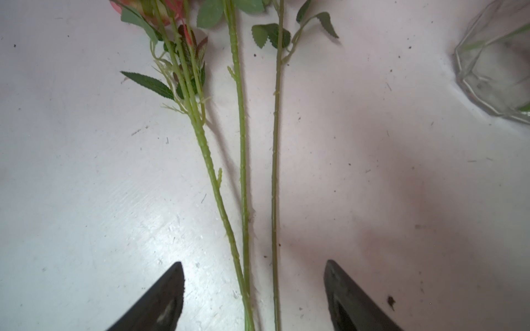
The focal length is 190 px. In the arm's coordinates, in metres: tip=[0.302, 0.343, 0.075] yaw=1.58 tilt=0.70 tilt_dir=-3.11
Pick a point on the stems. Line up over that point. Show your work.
Stems: pixel (243, 172)
Going straight down, the gripper lands at: (258, 248)
Error right in the picture ≈ -0.014 m
Error up in the picture ≈ 0.059 m
Picture right, in the arm's axes = (cos(yaw), sin(yaw)) = (cos(1.58), sin(1.58)) = (-0.009, 1.000)
Picture up, in the arm's axes = (-sin(yaw), cos(yaw)) = (-1.000, -0.009)
Move = error right · picture right + error up · picture up = -0.014 · (-0.009, 1.000) + 0.059 · (-1.000, -0.009) = (-0.059, -0.015) m
New position = tip + move = (0.302, 0.343) + (-0.059, -0.015) = (0.243, 0.328) m
Length of the move = √((-0.059)² + (-0.015)²) = 0.061 m
Already lined up (within 0.02 m)? 0.061 ≥ 0.02, so no
